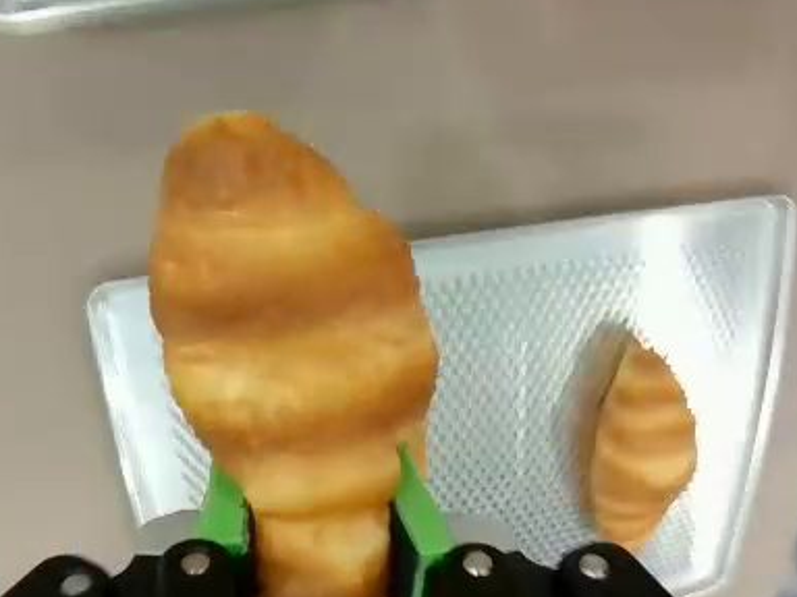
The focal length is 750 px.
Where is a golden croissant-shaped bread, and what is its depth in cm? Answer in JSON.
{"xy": [301, 357], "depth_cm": 11.1}
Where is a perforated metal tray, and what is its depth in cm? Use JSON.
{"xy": [524, 303], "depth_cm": 39.6}
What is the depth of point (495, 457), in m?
0.425
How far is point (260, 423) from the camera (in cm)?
11.0
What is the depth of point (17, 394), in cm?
37.9
